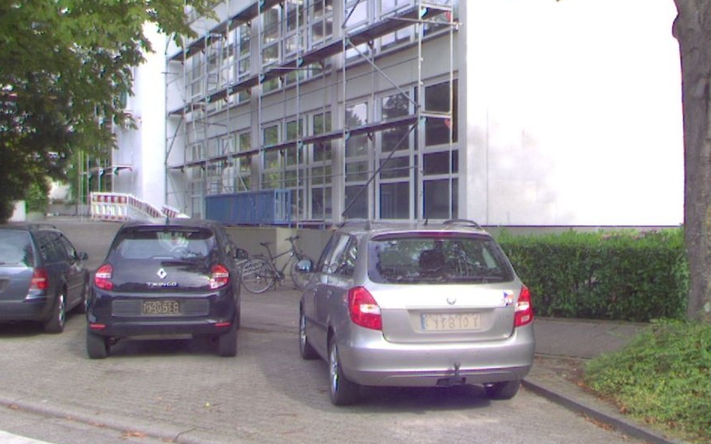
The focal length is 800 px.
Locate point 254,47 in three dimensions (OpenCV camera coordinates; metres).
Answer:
(-3.13, -5.27, 25.11)

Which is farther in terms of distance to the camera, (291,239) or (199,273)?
(291,239)

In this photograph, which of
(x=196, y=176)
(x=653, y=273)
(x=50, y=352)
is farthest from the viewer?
(x=196, y=176)

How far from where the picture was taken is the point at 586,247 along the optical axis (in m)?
11.9

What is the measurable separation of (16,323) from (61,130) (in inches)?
401

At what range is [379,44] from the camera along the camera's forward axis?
18382mm

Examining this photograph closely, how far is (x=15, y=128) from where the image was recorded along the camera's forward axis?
20657 millimetres

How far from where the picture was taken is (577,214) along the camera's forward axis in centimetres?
1650

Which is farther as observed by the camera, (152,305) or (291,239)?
(291,239)

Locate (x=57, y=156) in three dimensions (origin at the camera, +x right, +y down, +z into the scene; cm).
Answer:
(-849, -182, 2323)

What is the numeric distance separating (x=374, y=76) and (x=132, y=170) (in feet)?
56.7

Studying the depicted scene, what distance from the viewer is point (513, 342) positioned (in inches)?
241

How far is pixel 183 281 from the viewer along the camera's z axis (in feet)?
29.2

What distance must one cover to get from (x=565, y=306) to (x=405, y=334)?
20.5ft

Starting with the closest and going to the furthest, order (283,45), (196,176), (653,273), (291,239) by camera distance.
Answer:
(653,273) → (291,239) → (283,45) → (196,176)

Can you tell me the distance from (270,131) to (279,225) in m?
3.21

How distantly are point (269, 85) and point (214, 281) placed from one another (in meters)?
16.8

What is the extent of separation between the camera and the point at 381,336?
6014mm

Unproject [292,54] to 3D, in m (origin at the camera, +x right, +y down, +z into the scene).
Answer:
(-1.75, -4.58, 22.72)

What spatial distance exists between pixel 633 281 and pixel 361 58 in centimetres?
1084

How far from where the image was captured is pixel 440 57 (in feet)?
52.4

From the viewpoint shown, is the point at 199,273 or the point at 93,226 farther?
the point at 93,226

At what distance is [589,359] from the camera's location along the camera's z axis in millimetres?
8792
